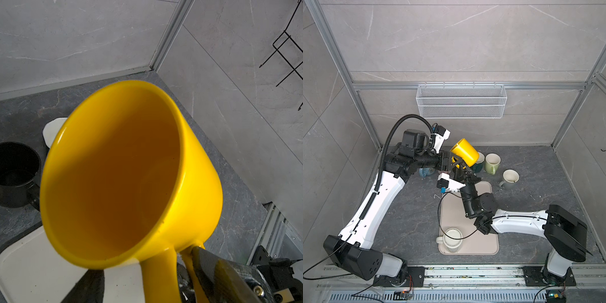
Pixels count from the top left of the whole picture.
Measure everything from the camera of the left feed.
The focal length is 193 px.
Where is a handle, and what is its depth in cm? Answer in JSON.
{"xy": [161, 298], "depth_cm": 7.2}
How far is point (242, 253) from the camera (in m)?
0.586
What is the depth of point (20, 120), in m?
0.453
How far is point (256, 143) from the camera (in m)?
0.724
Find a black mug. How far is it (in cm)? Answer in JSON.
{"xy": [10, 173], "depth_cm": 37.2}
